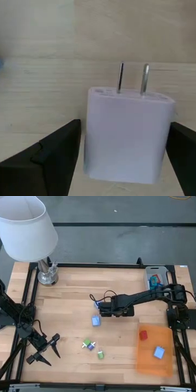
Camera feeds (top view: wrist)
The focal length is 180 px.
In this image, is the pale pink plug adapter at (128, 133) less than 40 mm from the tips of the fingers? Yes
